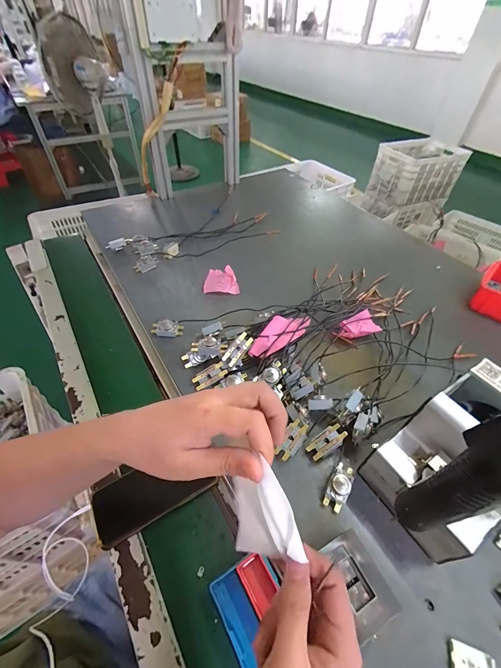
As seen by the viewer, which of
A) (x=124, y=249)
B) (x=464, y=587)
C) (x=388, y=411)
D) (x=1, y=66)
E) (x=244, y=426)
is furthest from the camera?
(x=1, y=66)

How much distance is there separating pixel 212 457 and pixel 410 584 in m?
0.313

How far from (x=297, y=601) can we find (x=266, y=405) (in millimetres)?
129

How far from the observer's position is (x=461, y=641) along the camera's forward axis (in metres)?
0.302

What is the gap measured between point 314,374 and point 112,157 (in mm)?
1985

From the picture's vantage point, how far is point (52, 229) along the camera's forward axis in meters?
1.090

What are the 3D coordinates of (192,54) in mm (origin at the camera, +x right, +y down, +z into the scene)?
(-166, -805, 846)

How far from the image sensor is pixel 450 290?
72.8 centimetres

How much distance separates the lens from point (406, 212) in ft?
6.583

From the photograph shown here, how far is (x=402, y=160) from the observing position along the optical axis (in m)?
1.869

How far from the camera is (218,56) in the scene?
902 millimetres

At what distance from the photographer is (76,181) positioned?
213.2 centimetres

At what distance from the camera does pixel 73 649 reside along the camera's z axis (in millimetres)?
359

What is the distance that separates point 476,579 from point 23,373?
87.4 cm

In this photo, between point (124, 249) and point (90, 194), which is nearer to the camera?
point (124, 249)

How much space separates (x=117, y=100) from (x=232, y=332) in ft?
7.478

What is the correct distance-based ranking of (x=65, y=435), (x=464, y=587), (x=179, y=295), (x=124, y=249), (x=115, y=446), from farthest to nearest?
(x=124, y=249) > (x=179, y=295) > (x=464, y=587) > (x=65, y=435) > (x=115, y=446)

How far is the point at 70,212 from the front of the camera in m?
1.063

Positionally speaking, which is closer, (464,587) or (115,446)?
(115,446)

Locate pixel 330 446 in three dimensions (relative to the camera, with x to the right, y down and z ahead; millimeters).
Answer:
(113, 159, 416)

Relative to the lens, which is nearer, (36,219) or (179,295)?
(179,295)

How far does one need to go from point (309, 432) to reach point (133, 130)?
271.0cm

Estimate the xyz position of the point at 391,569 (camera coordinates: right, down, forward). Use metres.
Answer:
(0.165, 0.277, 0.345)
